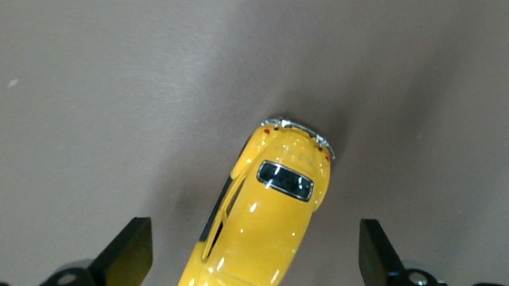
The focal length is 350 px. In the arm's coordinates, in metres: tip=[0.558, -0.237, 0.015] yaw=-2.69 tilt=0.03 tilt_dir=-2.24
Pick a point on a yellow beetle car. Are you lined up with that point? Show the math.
Yellow beetle car: pixel (264, 231)
Going straight down, the gripper lands at: (257, 226)
Offset right in the picture: about 0.003 m
Offset up in the picture: about 0.007 m
Picture right, in the arm's axes = (cos(yaw), sin(yaw)) = (cos(-2.69), sin(-2.69)) = (-0.900, -0.436)
Picture up, in the arm's axes = (-sin(yaw), cos(yaw)) = (0.436, -0.900)
Move = offset right * picture right + offset up * picture up = 0.003 * (-0.900, -0.436) + 0.007 * (0.436, -0.900) = (0.000, -0.008) m
Goal = tip + move = (0.558, -0.237) + (0.000, -0.008) = (0.558, -0.245) m
Distance to move = sqrt(0.000^2 + (-0.008)^2) = 0.008 m
Lined up (within 0.02 m)? 0.008 < 0.02, so yes
